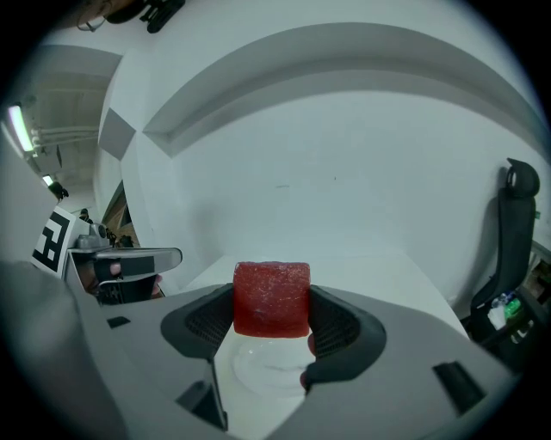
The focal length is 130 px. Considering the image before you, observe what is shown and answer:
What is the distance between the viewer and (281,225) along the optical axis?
0.463m

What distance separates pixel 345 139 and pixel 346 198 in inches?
6.95

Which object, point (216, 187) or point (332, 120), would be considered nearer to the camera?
point (332, 120)

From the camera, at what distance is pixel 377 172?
316mm

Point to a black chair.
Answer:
(515, 231)

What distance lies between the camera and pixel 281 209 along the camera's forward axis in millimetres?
444

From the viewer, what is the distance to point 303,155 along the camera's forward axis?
1.220 ft

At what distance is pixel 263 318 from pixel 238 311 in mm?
22

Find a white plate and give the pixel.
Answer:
(266,365)

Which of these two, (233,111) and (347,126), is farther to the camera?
(233,111)

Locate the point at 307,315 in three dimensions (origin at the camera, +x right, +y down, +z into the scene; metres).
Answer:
(0.028, 0.082, 0.095)

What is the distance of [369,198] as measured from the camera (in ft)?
1.135

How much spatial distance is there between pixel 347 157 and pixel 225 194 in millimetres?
453

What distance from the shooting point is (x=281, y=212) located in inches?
17.62

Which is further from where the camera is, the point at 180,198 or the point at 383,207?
the point at 180,198

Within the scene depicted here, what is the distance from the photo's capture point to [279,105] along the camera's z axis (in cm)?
34.1

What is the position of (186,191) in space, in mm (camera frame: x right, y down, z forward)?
(-443, -144, 568)

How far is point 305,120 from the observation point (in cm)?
33.6

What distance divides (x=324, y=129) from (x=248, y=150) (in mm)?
257
